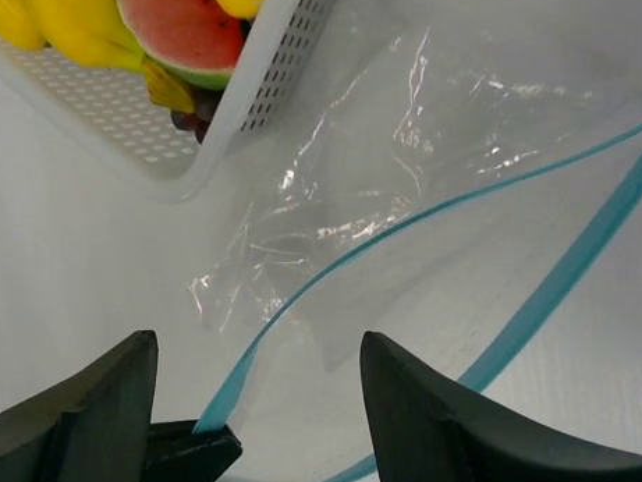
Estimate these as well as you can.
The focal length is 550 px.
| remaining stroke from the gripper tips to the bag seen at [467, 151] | 6.7in |
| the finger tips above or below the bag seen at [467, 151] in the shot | below |
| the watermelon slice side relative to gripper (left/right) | left |
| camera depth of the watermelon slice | 11.4in |
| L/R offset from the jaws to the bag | right 4.6in |
